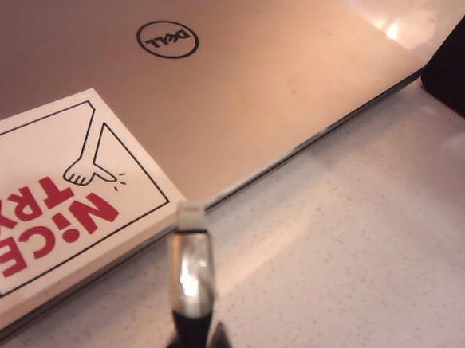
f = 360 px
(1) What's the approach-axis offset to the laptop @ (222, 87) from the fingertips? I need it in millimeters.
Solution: 161 millimeters
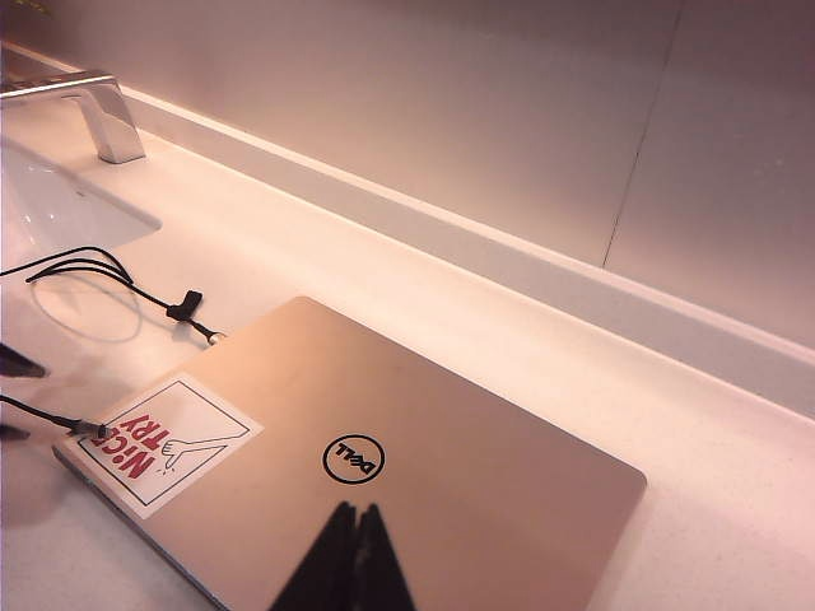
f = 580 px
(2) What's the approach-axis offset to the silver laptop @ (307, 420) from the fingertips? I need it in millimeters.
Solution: 239 millimeters
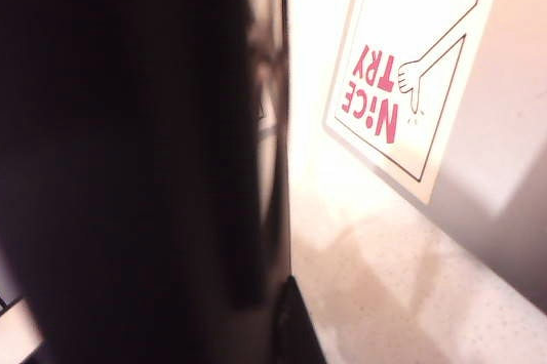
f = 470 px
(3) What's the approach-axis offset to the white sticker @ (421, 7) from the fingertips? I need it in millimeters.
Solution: 123 millimeters
